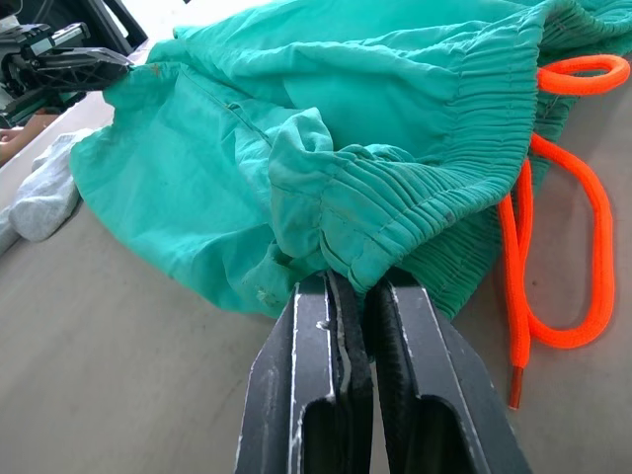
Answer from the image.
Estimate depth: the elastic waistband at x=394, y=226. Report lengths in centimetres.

8.5

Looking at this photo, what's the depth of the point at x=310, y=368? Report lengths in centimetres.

6.1

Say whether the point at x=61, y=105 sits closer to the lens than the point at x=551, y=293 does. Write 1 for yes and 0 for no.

0

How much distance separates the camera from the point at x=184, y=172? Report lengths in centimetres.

22.1

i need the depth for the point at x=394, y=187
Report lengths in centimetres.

8.9

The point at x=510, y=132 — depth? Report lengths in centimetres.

11.1

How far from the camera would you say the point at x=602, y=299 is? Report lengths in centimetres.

10.7

